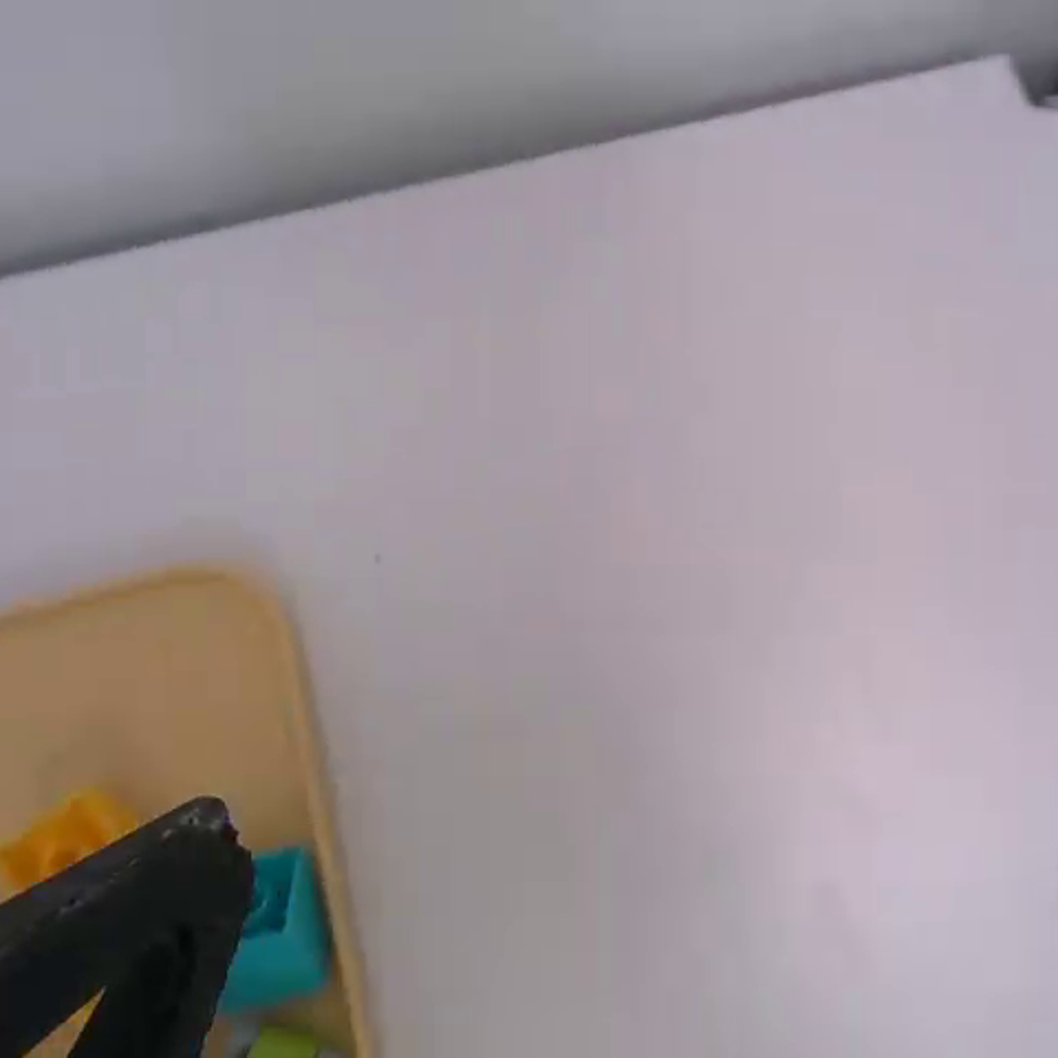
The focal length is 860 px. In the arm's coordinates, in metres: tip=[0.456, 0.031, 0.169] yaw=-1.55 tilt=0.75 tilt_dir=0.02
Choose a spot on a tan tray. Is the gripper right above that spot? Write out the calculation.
Tan tray: at (133, 660)
Where the gripper would land: (658, 817)
Error right in the image ≈ -0.176 m
Error up in the image ≈ 0.052 m
Image right, in the arm's axes = (cos(yaw), sin(yaw)) = (cos(-1.55), sin(-1.55)) = (0.021, -1.000)
Image up, in the arm's axes = (-sin(yaw), cos(yaw)) = (1.000, 0.021)
Move = error right × image right + error up × image up = -0.176 × (0.021, -1.000) + 0.052 × (1.000, 0.021) = (0.048, 0.177) m
Target = tip + move = (0.456, 0.031) + (0.048, 0.177) = (0.504, 0.208) m
Length of the move = √(0.048² + 0.177²) = 0.183 m
Lined up (within 0.02 m)? 0.183 ≥ 0.02, so no
